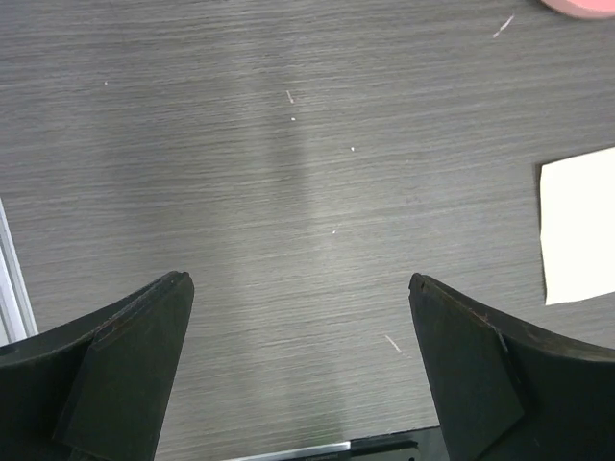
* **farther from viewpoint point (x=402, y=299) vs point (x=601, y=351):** Point (x=402, y=299)
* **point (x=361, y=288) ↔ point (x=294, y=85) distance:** 18.6 cm
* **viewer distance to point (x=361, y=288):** 34.8 cm
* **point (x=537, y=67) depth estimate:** 32.1 cm
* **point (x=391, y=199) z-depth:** 33.3 cm
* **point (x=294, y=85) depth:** 30.7 cm
